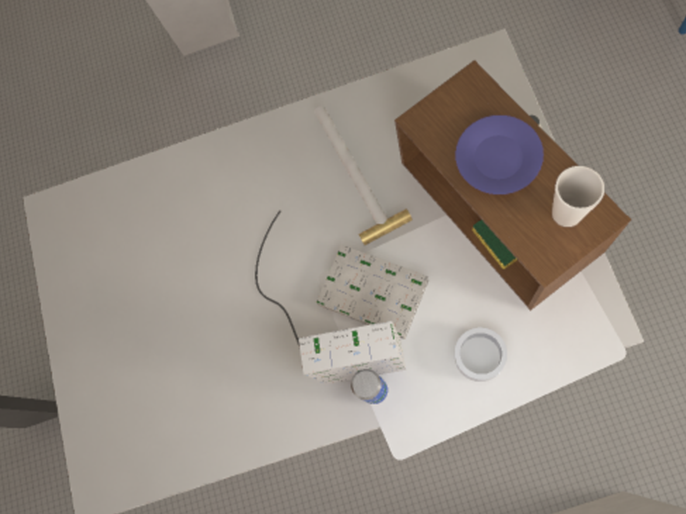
In this image, the depth of the book located at (372,290) is roughly 1.25 m.
Looking at the spot at (468,231) and the spot at (379,379), the one further back is the spot at (468,231).
From the viewpoint, the spot at (371,307) is farther than the cup located at (576,193) by approximately 0.20 m.
